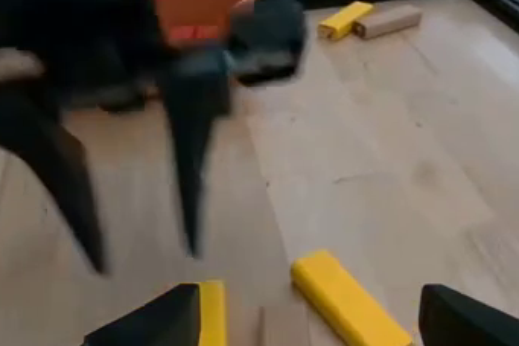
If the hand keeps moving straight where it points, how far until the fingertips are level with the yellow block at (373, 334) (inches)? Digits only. 4.2
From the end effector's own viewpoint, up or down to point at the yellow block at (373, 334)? down
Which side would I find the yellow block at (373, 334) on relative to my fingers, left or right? right
